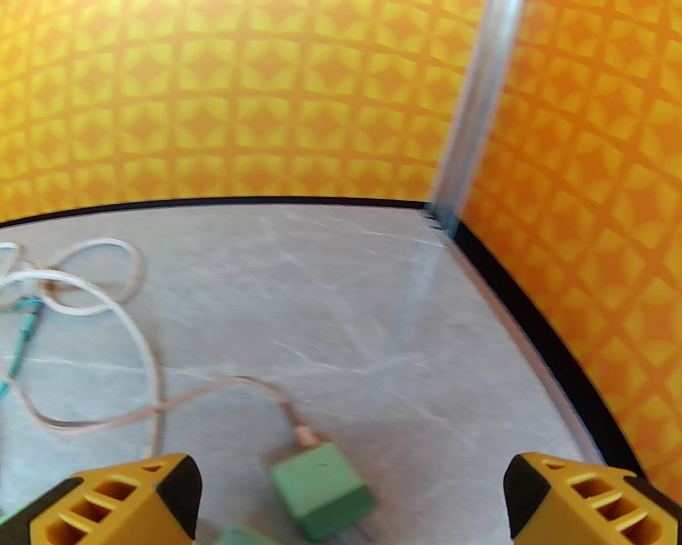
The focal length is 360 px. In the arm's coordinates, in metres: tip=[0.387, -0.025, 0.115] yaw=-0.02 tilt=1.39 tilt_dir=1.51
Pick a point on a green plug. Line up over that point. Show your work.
Green plug: at (325, 494)
Spot straight below the gripper: (315, 533)
Gap right in the image: about 0.004 m
Gap up in the image: about 0.021 m
Image right, in the arm's axes = (cos(yaw), sin(yaw)) = (cos(-0.02), sin(-0.02)) = (1.000, -0.020)
Image up, in the arm's axes = (-sin(yaw), cos(yaw)) = (0.020, 1.000)
Move = gap right * image right + gap up * image up = 0.004 * (1.000, -0.020) + 0.021 * (0.020, 1.000) = (0.004, 0.021) m
Goal = tip + move = (0.387, -0.025) + (0.004, 0.021) = (0.391, -0.004) m
Distance to move = sqrt(0.004^2 + 0.021^2) = 0.021 m
Lined up to begin with (within 0.02 m)? 0.021 >= 0.02, so no
